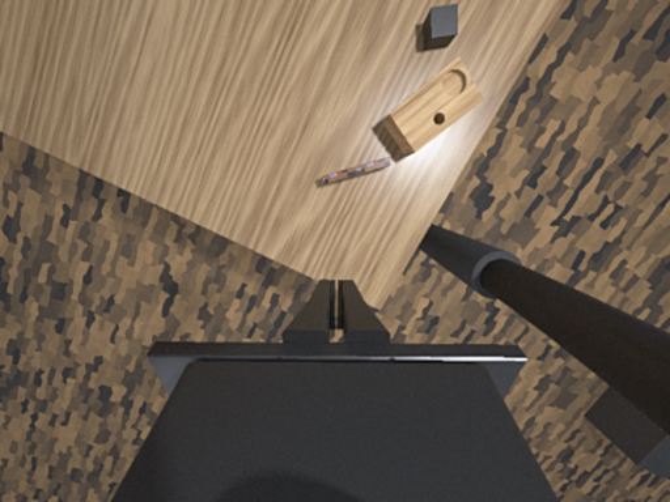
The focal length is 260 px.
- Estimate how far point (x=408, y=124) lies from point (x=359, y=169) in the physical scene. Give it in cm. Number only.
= 9
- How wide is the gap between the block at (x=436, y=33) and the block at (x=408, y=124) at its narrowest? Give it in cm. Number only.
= 3
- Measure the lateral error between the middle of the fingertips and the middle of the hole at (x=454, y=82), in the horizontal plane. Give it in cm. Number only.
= 25
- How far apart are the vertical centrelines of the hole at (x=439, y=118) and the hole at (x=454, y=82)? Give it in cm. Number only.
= 5
